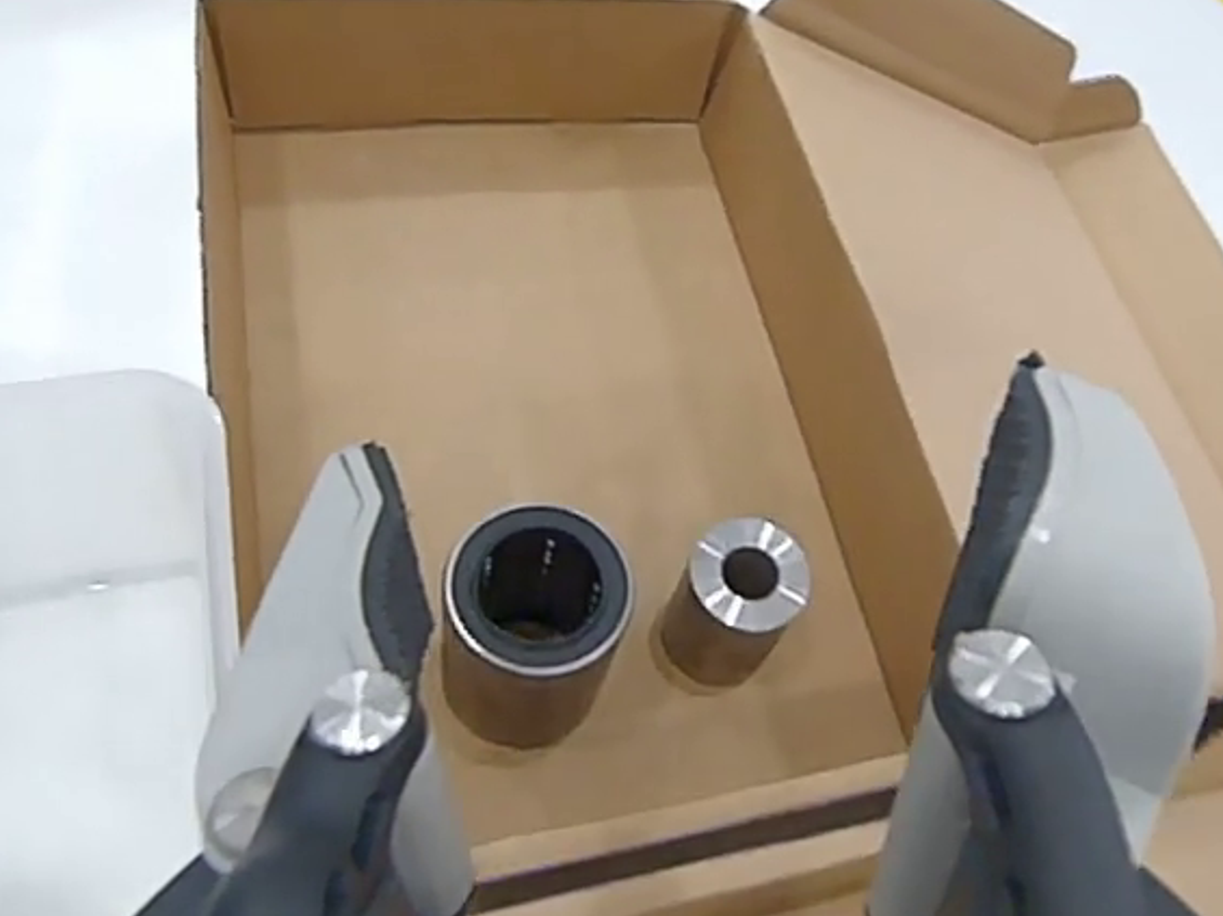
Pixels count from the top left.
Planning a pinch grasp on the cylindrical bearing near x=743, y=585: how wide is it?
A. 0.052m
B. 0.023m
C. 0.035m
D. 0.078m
C. 0.035m
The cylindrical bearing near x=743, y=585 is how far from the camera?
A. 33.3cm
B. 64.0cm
A. 33.3cm
